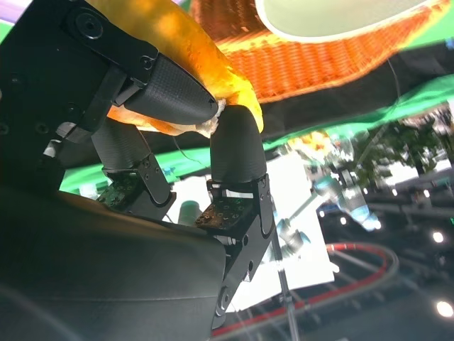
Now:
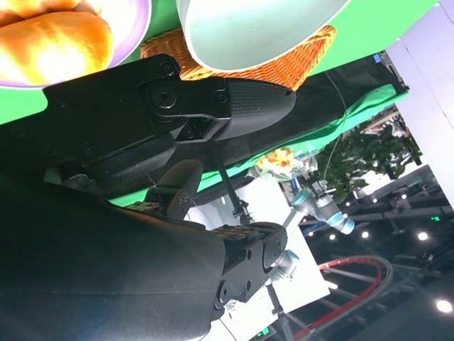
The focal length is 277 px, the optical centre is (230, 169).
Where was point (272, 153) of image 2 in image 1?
[307, 134]
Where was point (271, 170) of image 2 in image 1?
[301, 151]
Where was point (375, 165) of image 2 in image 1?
[404, 156]
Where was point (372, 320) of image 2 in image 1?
[367, 306]
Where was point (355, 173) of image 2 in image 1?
[381, 162]
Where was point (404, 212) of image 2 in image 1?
[424, 208]
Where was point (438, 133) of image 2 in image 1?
out of view
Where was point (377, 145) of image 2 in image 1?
[412, 136]
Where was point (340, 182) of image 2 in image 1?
[364, 169]
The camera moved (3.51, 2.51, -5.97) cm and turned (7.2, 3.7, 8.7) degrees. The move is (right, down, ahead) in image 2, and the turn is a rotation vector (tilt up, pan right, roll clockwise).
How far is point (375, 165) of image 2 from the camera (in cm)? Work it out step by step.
Match in image 1: (404, 156)
Lens distortion: small
With the camera's turn undone = (404, 156) rotated by (-7.2, -3.7, -8.7) degrees = (378, 167)
Shift in x = 378 - 375 = 3 px, too small to triangulate
Depth: about 431.4 cm
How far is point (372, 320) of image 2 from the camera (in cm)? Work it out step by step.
Match in image 1: (367, 306)
Lens distortion: small
With the camera's turn undone = (367, 306) rotated by (-7.2, -3.7, -8.7) degrees = (376, 324)
Shift in x = 376 - 372 = 4 px, too small to triangulate
Depth: about 372.4 cm
